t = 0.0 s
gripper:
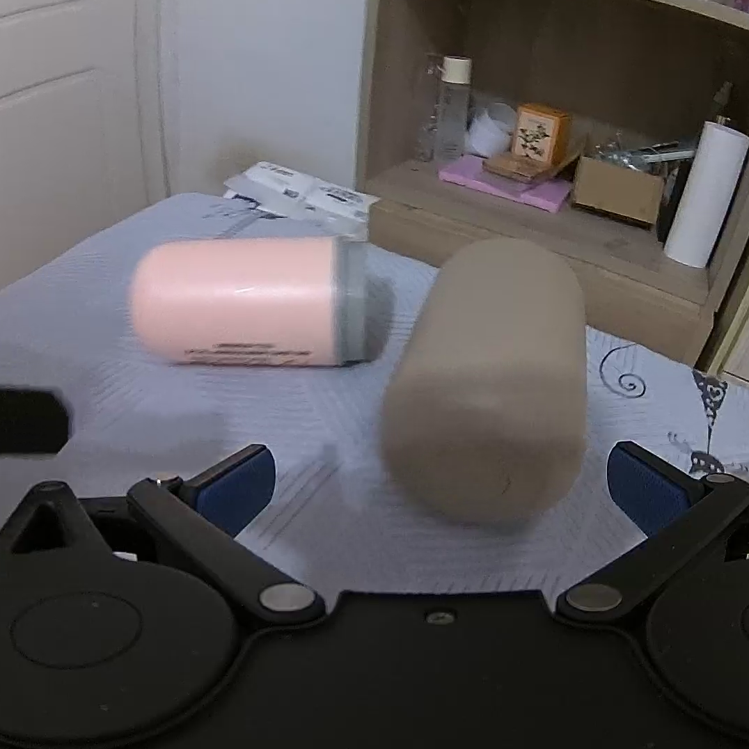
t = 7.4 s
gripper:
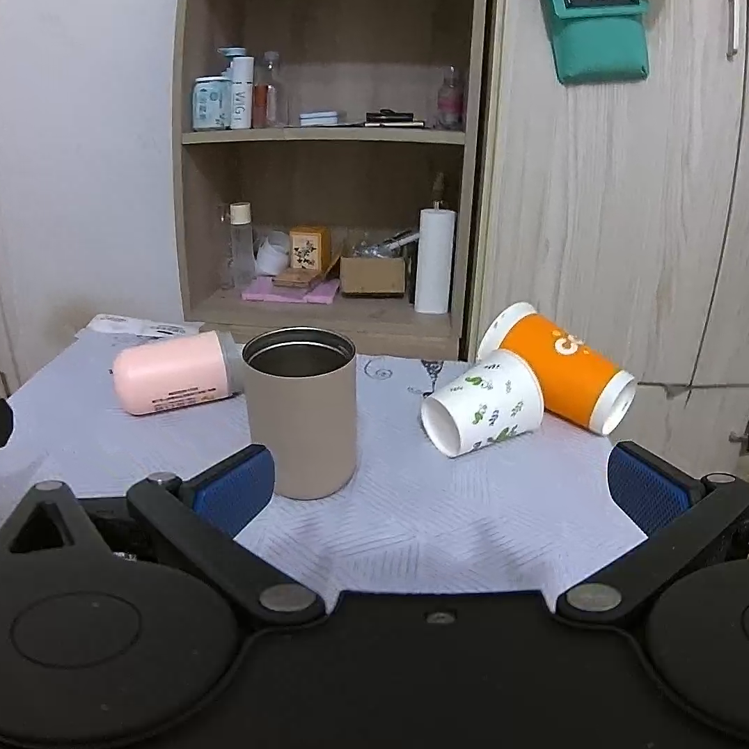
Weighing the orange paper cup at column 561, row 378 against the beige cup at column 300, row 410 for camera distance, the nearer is the beige cup.
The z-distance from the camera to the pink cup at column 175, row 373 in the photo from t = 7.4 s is 39 cm.
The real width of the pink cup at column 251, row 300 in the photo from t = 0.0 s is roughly 6 cm.
